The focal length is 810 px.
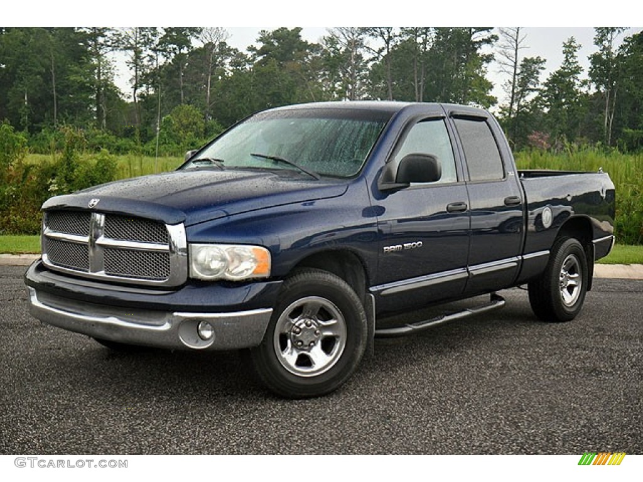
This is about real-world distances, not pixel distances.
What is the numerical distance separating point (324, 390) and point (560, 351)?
237 centimetres

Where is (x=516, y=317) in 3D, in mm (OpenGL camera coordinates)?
(1925, -760, -7969)

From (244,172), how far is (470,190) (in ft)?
5.94

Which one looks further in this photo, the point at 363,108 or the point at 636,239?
the point at 636,239

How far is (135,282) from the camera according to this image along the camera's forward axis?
189 inches

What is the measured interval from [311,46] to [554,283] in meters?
70.4

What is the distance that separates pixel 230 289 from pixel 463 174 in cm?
249

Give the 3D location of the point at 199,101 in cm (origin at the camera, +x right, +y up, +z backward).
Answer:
(-868, 988, -5734)

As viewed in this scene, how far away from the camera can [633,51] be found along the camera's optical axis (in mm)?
56312

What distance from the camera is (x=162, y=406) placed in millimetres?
4895

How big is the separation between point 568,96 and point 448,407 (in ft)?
179

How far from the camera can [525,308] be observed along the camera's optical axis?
27.8 ft

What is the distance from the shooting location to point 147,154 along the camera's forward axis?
19.6 metres

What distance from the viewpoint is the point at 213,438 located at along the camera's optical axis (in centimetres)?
433

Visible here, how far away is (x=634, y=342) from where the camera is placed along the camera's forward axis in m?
6.88

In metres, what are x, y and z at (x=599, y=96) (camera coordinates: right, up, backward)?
(20.73, 10.77, -60.06)

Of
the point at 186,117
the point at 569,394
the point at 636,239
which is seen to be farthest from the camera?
the point at 186,117

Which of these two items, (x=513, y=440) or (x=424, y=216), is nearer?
(x=513, y=440)

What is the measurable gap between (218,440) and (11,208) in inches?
469

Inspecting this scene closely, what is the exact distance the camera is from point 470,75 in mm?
57406

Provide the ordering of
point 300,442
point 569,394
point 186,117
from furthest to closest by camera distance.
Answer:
point 186,117, point 569,394, point 300,442

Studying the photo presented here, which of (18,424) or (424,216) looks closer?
(18,424)

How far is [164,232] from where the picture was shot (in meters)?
4.71
